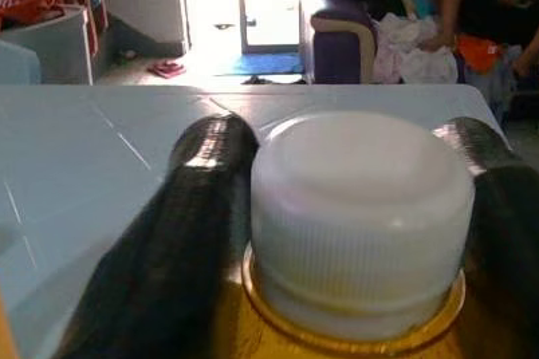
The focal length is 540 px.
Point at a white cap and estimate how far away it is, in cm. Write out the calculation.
Pixel: (364, 197)
Opposite edges: (252, 226), (467, 226)
Size in the image = 467 - 252 = 215 px
True size ≈ 2.6 cm
Depth = focal length × true size / size in the image = 540 × 2.6 / 215 = 6.5 cm
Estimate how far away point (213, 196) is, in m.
0.068
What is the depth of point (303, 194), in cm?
6.4
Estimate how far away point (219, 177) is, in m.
0.072
